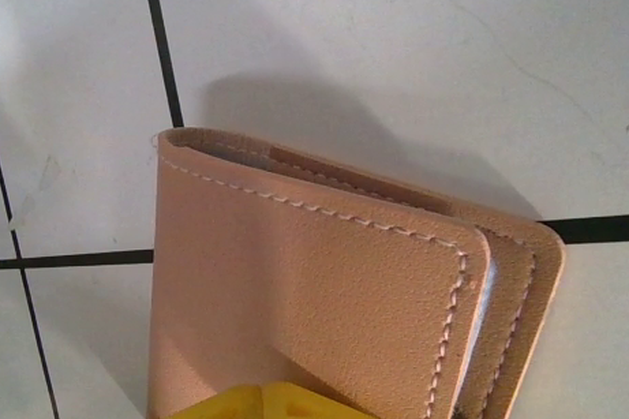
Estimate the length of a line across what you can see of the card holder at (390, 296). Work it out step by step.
Real span ≈ 7.3 cm
Edge pixels: (154, 270), (538, 328)
Span in pixels = √((538 − 154)² + (328 − 270)²) = 388 px
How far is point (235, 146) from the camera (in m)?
0.116
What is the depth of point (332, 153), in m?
0.107
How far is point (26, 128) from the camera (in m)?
0.180
